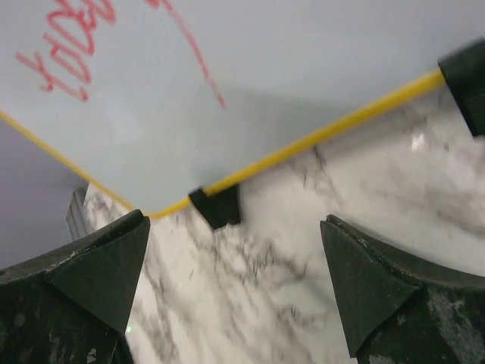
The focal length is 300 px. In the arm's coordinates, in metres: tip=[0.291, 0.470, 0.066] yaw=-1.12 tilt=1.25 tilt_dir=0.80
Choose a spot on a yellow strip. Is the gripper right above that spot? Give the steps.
Yellow strip: at (432, 80)
Where the gripper would land: (291, 227)
Error right in the picture ≈ 0.090 m
Error up in the picture ≈ 0.046 m
Picture right, in the arm's axes = (cos(yaw), sin(yaw)) = (cos(-1.12), sin(-1.12)) = (0.436, -0.900)
Picture up, in the arm's axes = (-sin(yaw), cos(yaw)) = (0.900, 0.436)
Move = error right × picture right + error up × picture up = 0.090 × (0.436, -0.900) + 0.046 × (0.900, 0.436) = (0.081, -0.061) m
Goal = tip + move = (0.291, 0.470) + (0.081, -0.061) = (0.372, 0.409) m
Length of the move = √(0.081² + (-0.061)²) = 0.101 m
Lined up (within 0.02 m)? 0.101 ≥ 0.02, so no
